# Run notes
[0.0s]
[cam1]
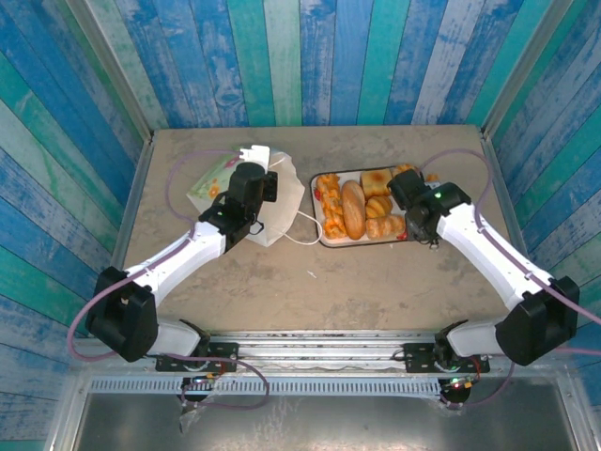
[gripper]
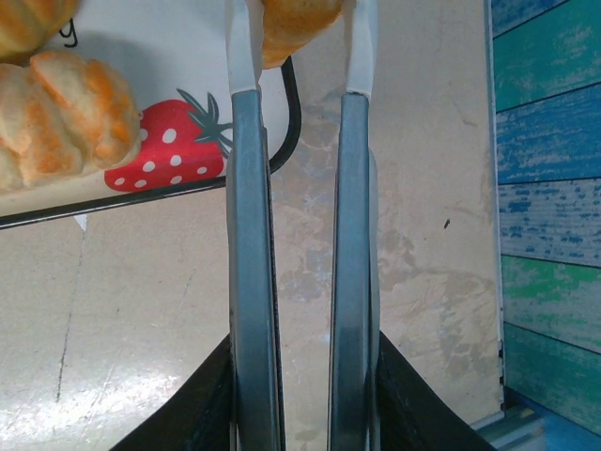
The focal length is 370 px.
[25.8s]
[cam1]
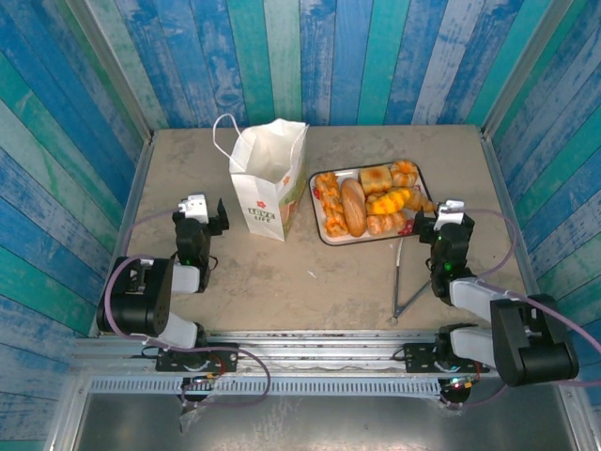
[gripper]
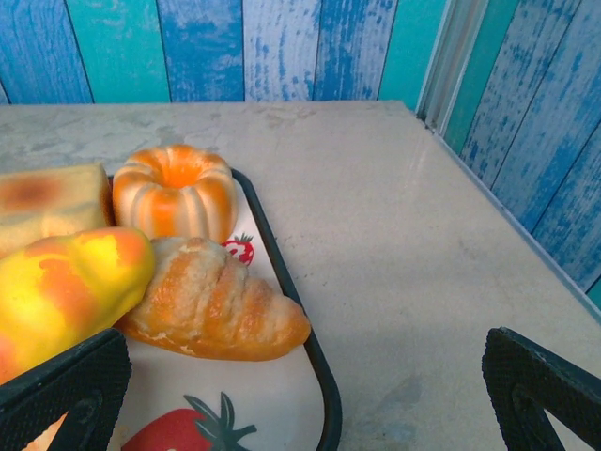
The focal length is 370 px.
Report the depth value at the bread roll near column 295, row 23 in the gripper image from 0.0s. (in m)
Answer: 0.131
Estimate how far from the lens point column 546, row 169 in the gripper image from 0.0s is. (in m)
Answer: 0.360
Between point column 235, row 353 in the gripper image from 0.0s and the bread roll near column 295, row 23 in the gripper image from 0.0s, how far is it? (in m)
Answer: 0.113
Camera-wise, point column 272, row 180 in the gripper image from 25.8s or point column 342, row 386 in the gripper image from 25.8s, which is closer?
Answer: point column 342, row 386 in the gripper image from 25.8s
